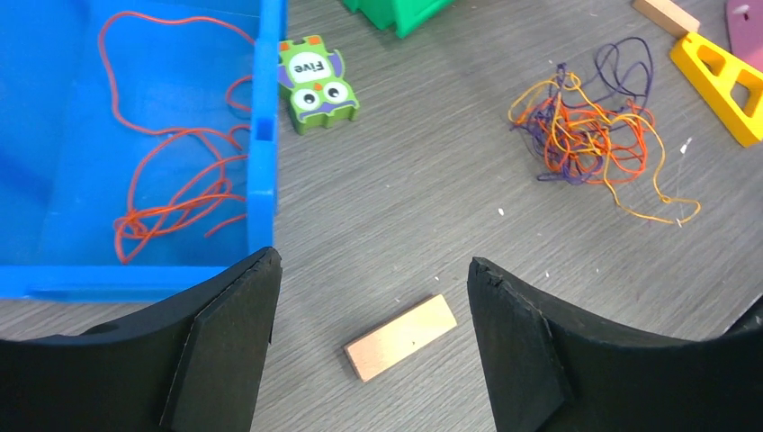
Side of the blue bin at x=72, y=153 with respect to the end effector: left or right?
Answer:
Easy: left.
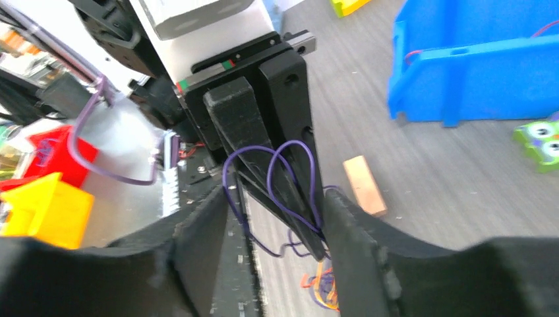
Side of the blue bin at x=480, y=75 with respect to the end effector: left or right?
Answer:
Easy: right.
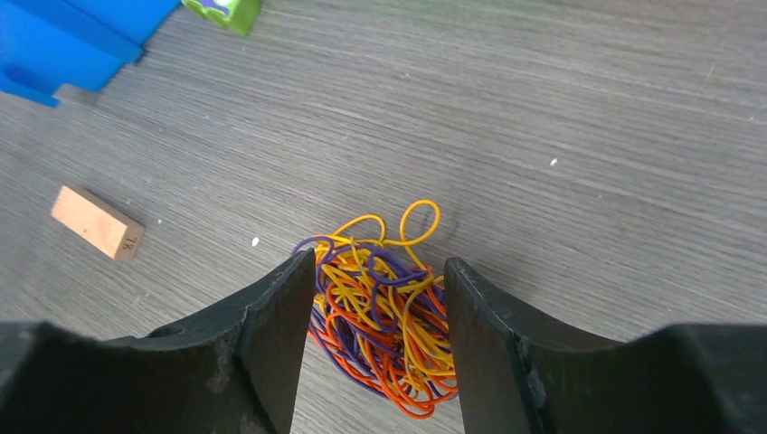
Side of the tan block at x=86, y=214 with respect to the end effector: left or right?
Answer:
Easy: left.
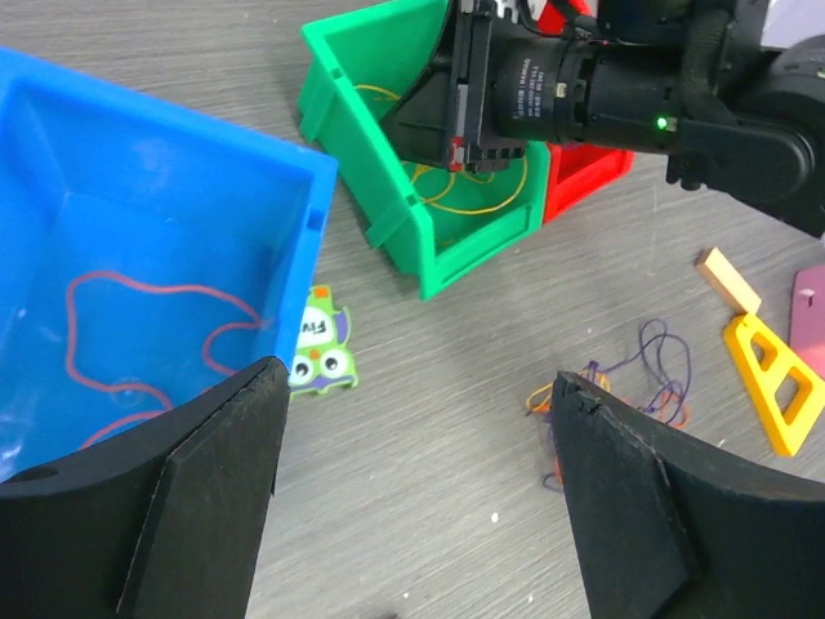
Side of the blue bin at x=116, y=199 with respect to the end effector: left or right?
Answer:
Easy: left.
